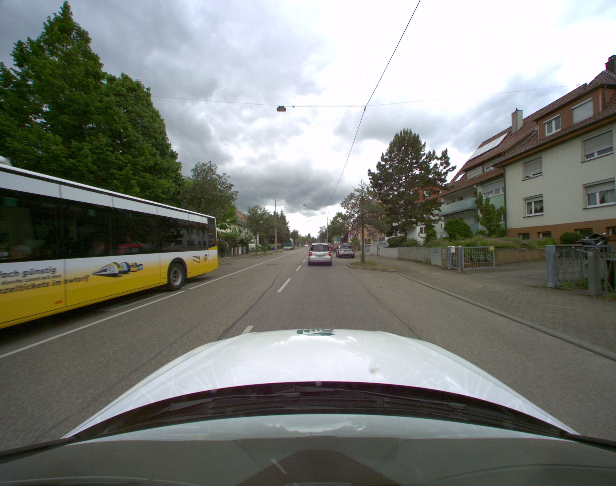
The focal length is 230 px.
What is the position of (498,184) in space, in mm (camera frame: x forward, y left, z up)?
(22078, -17778, 5440)

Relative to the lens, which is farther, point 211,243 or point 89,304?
point 211,243

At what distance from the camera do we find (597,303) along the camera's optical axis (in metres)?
5.28

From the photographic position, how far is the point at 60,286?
14.1 ft

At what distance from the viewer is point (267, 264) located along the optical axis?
57.5ft

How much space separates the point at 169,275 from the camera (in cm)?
741

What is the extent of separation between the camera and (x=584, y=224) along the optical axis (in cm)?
1426

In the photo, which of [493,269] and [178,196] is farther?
[178,196]

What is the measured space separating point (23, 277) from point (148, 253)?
297 cm

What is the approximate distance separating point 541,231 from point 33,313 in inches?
1002

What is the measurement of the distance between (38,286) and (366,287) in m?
7.86

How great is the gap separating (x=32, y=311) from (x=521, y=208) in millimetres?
26202

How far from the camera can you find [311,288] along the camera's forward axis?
25.7 feet

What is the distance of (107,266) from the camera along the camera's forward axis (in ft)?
17.3

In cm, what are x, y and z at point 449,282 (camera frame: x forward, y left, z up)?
(854, -509, -151)

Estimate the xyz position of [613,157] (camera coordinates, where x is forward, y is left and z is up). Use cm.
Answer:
(1300, -1698, 470)

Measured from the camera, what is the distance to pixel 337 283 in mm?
9058

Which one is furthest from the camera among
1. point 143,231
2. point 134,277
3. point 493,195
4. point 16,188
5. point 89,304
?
point 493,195

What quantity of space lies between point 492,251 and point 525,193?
32.8 feet

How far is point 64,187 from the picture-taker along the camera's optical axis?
14.8 feet

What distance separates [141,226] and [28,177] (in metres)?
5.71

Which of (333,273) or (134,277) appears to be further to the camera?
(333,273)

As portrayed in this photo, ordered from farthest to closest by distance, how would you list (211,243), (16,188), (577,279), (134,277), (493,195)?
(493,195)
(211,243)
(577,279)
(134,277)
(16,188)
